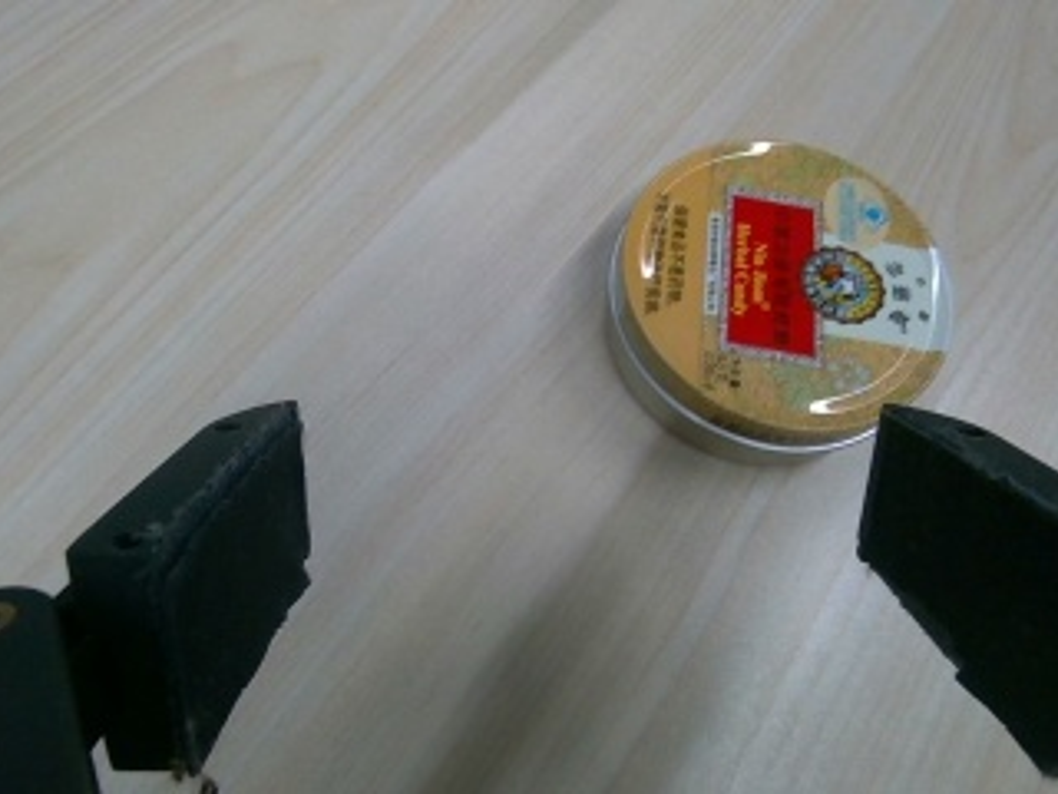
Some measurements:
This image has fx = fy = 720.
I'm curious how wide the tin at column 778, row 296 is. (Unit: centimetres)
The width across the tin at column 778, row 296 works out to 7.1 cm.
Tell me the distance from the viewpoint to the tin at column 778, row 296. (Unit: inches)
In camera coordinates, the tin at column 778, row 296 has a depth of 5.8 in.
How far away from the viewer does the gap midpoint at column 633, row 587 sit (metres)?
The gap midpoint at column 633, row 587 sits 0.146 m from the camera.
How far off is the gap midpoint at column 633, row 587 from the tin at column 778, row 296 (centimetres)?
The tin at column 778, row 296 and the gap midpoint at column 633, row 587 are 6.6 cm apart.
